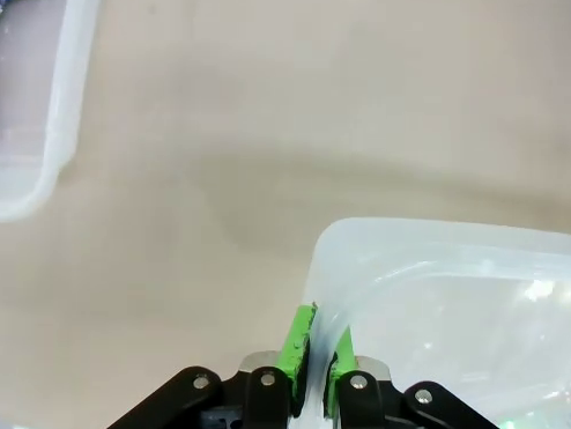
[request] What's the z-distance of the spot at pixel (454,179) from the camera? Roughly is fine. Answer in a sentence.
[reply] I'd estimate 37 centimetres.
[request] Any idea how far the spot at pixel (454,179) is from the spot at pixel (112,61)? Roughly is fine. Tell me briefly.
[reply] 32 centimetres or so.
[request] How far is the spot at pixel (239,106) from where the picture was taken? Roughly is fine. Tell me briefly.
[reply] Maybe 33 centimetres.
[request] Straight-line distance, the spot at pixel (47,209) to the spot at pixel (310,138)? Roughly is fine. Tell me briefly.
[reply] Just about 23 centimetres.
